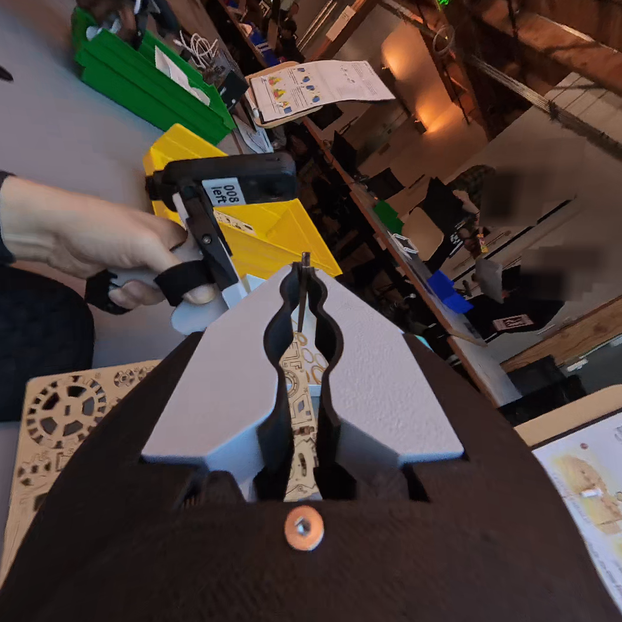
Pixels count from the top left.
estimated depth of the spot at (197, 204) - 0.24 metres
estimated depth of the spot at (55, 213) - 0.22 metres
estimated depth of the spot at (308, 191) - 3.91 metres
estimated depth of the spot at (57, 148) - 0.42 metres
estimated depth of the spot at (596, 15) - 3.38 metres
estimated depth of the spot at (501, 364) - 2.50 metres
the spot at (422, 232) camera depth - 2.23 metres
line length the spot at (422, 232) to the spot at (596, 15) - 3.61 metres
